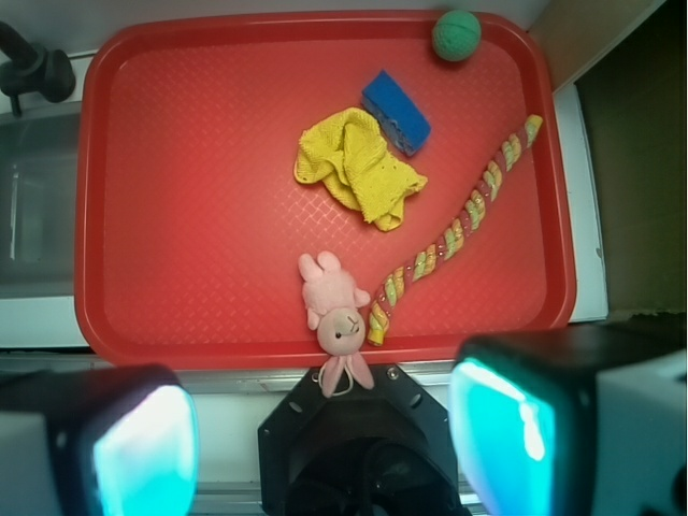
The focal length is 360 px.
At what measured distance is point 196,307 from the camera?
288mm

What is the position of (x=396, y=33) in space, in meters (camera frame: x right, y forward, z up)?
(0.062, 0.305, 0.204)

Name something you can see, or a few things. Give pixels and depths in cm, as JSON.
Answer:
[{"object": "green ball", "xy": [456, 36], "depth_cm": 27.4}, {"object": "yellow knitted cloth", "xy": [355, 167], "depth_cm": 26.0}, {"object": "red tray", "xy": [215, 215], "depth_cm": 29.5}, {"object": "pink plush animal toy", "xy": [335, 312], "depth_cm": 25.3}, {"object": "blue sponge", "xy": [397, 111], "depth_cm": 28.3}]

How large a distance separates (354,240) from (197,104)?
18.1 cm

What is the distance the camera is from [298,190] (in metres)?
0.297

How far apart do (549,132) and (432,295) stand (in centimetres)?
17.1

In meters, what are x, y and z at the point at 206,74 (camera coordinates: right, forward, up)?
(-0.106, 0.305, 0.167)

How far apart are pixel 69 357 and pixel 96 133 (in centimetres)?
19.3

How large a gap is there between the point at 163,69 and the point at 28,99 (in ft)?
0.463

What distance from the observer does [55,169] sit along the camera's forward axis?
0.302 metres

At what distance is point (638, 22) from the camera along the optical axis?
192 mm

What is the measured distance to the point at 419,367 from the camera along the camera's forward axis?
0.283 metres

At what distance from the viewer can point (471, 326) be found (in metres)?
0.290

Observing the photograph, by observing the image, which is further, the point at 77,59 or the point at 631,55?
the point at 77,59

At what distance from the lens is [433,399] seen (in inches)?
10.45

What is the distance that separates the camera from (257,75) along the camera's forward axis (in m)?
0.305
